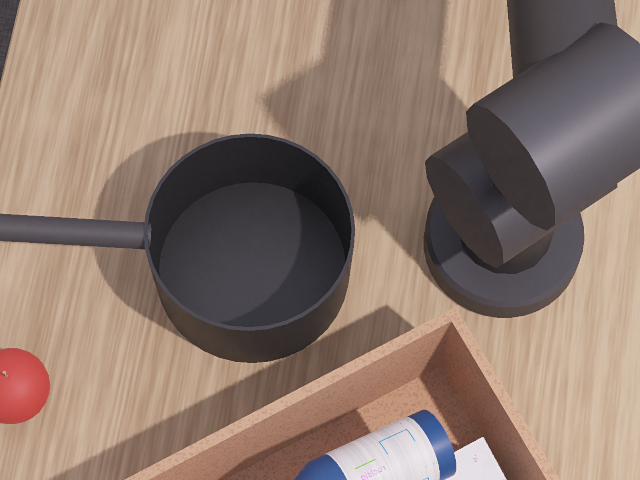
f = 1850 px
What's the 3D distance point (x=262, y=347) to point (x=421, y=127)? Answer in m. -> 0.26 metres.
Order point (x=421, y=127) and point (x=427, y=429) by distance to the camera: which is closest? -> Point (x=427, y=429).
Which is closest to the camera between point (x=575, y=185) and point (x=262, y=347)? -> Point (x=575, y=185).
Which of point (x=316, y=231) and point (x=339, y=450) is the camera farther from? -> Point (x=316, y=231).
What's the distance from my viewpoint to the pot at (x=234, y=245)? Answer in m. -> 1.58 metres.
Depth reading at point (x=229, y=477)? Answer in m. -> 1.51 metres.
